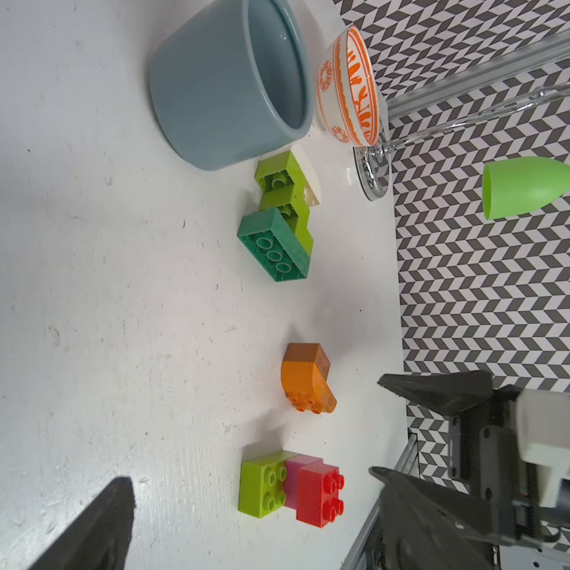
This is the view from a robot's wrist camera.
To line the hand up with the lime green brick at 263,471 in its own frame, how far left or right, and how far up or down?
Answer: 0.6 in right / 5.1 in down
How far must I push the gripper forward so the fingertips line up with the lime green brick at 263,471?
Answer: roughly 3.9 in
